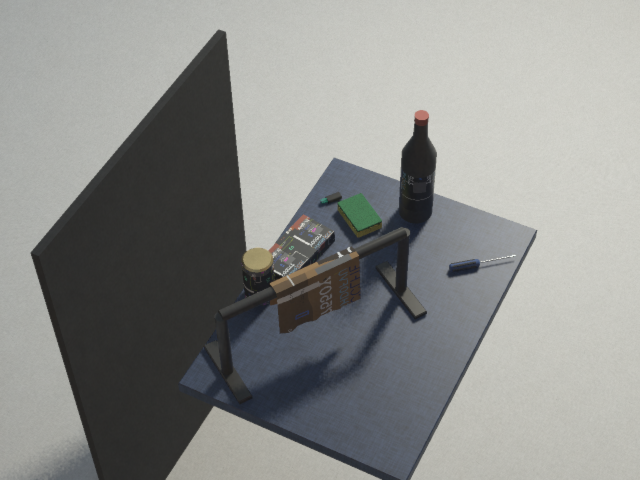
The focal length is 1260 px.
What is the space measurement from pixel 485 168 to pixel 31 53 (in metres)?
1.715

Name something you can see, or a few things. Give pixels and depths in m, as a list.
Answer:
- sponge [359, 215]: 2.806 m
- can [257, 271]: 2.588 m

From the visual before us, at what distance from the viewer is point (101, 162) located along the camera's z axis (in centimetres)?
425.5

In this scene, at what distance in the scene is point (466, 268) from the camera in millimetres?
2724

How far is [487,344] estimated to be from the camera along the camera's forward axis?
12.313 feet

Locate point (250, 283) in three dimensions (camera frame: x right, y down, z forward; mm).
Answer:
(-144, 90, 2623)

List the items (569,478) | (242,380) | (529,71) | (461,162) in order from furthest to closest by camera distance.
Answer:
(529,71)
(461,162)
(569,478)
(242,380)

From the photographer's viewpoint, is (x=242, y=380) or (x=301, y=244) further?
(x=301, y=244)

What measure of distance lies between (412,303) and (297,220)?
1.069 feet

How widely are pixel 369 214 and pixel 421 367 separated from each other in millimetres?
405

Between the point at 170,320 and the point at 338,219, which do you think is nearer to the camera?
the point at 338,219

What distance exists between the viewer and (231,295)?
344.8 centimetres

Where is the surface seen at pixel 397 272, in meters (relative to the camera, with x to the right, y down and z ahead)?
(0.162, 0.068, 2.638)

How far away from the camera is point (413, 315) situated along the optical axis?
264.7 cm

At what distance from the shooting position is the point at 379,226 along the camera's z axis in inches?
110.40

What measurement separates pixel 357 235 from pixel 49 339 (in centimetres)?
137.5

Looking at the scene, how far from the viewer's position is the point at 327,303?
2.547m

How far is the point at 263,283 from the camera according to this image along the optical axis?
103.16 inches
